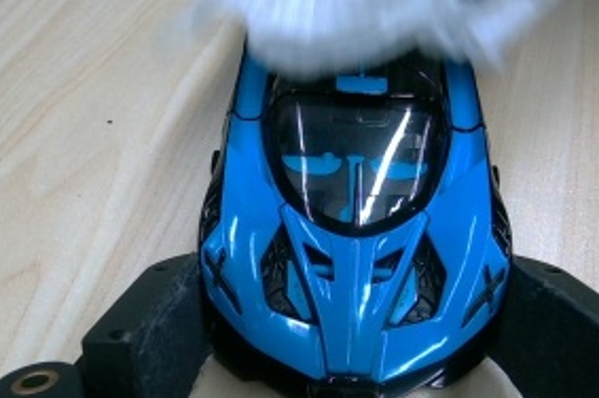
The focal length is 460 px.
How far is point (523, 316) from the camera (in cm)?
8.2
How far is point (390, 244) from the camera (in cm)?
8.5
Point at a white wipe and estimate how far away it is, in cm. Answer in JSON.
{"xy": [314, 37], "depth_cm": 10.4}
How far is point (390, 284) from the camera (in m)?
0.083
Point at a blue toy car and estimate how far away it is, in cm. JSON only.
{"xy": [356, 231], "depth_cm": 8.6}
